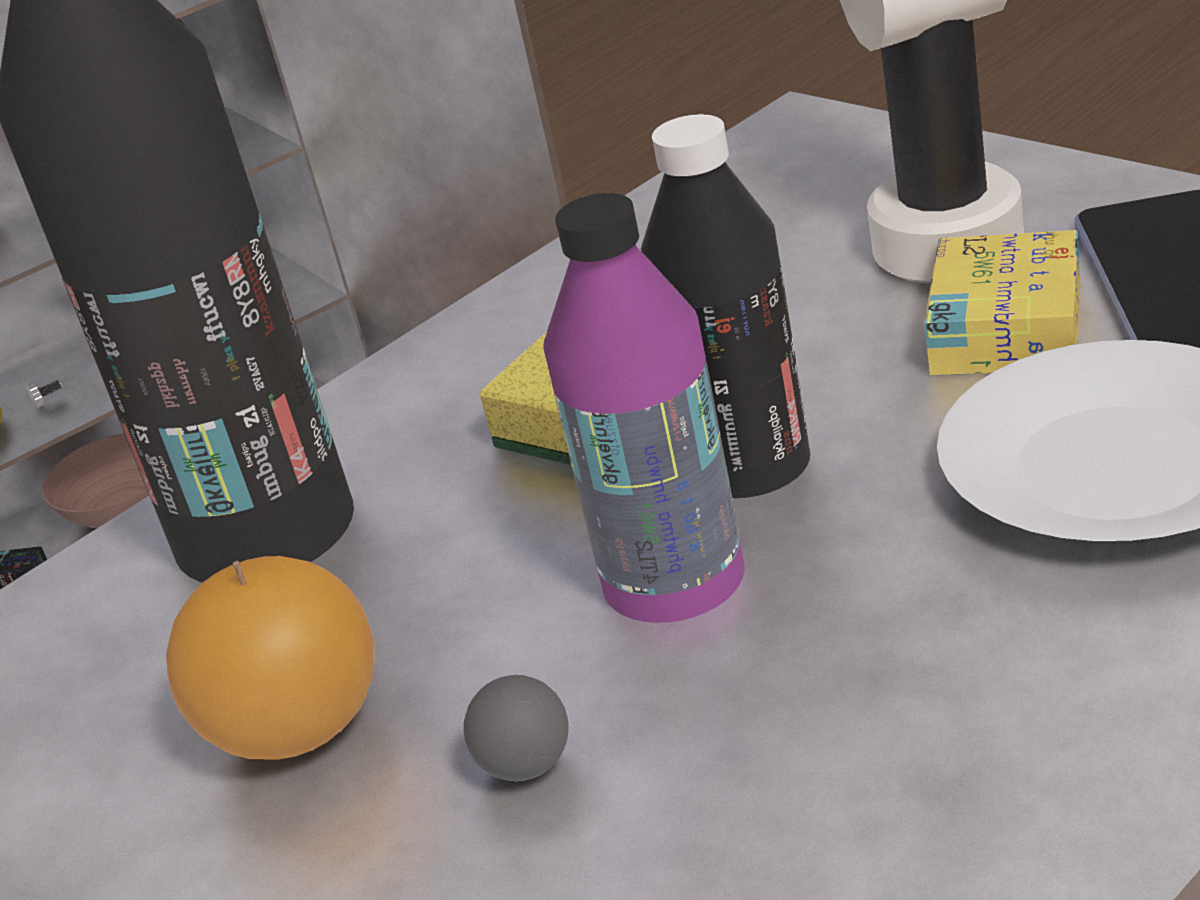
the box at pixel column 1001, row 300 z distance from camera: 87.8 cm
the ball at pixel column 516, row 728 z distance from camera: 69.2 cm
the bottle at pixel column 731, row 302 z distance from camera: 78.6 cm
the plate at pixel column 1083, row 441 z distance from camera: 82.0 cm
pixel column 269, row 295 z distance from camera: 81.1 cm
